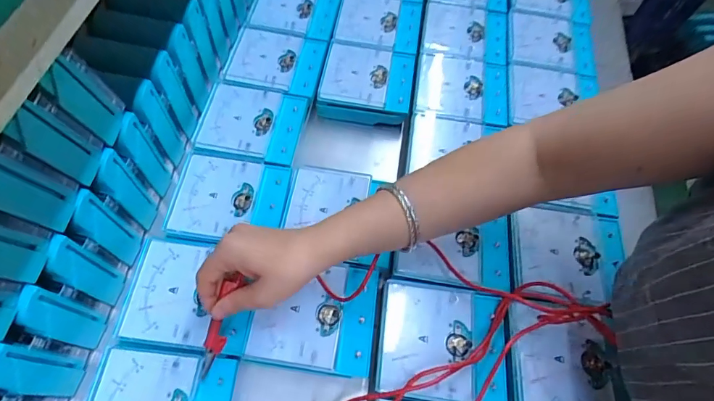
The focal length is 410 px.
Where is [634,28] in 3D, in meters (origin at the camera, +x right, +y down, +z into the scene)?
(0.778, -0.484, 1.180)

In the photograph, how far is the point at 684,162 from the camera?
0.271m

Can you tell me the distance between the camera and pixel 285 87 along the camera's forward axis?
0.492 meters

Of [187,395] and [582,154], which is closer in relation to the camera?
[582,154]

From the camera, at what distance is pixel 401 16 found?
557mm

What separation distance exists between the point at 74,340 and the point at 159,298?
0.076 m

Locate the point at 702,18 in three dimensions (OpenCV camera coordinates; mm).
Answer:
(1022, -540, 1254)

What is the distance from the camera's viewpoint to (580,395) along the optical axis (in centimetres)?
35.3

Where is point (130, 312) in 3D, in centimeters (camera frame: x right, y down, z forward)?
(-20.5, 10.1, 35.7)

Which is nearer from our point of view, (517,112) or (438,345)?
(438,345)

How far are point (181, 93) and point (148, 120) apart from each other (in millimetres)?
67

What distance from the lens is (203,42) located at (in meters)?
0.475

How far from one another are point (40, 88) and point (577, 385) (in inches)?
18.73

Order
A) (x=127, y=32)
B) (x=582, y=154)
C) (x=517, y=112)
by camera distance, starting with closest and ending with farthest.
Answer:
(x=582, y=154) < (x=127, y=32) < (x=517, y=112)

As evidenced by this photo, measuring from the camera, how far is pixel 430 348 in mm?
366

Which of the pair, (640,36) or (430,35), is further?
(640,36)

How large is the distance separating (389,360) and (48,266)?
0.286 metres

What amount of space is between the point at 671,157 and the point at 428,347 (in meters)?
0.231

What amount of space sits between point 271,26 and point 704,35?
1430 mm

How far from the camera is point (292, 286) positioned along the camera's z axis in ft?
1.023

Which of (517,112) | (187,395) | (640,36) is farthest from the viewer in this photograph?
(640,36)

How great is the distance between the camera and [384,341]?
1.200ft

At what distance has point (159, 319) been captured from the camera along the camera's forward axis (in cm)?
36.0
